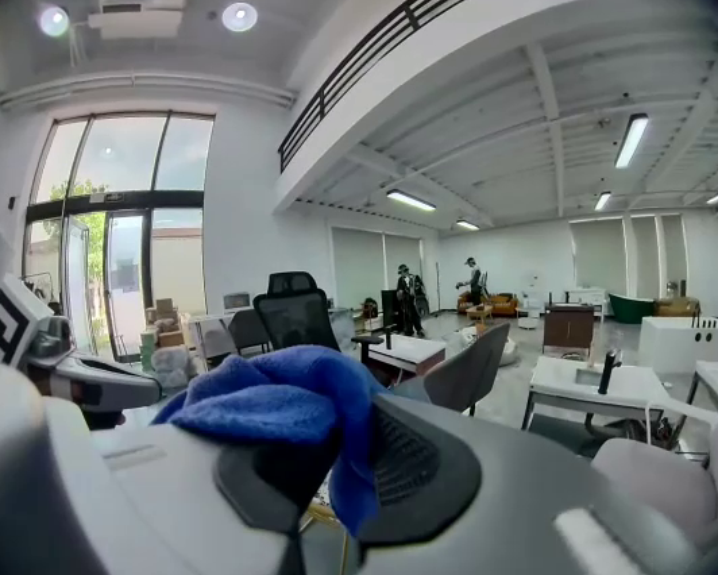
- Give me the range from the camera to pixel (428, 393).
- approx. 0.64 metres
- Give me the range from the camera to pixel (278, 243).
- approx. 3.41 metres
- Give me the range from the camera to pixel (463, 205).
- approx. 3.79 metres
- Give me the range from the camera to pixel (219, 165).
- approx. 2.71 metres
